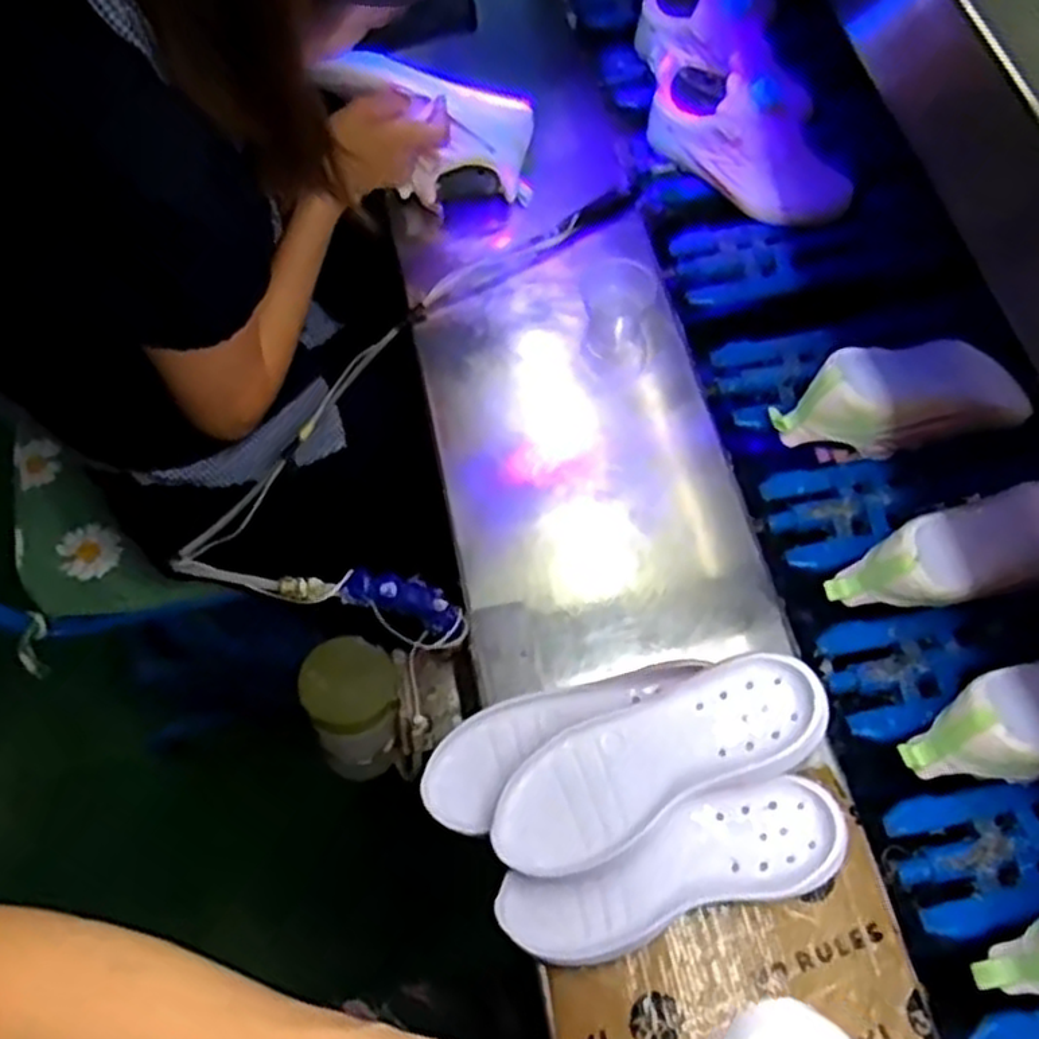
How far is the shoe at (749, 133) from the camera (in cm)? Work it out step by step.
Edges: (657, 79), (846, 212)
Physical span across the line of sight ≈ 21.5 cm
Span in the image = √((846 − 657)² + (212 − 79)²) = 231 px
Focal length ≈ 910 px
Distance from the camera = focal length × physical span / span in the image = 910 × 21.5 / 231 = 84.7 cm
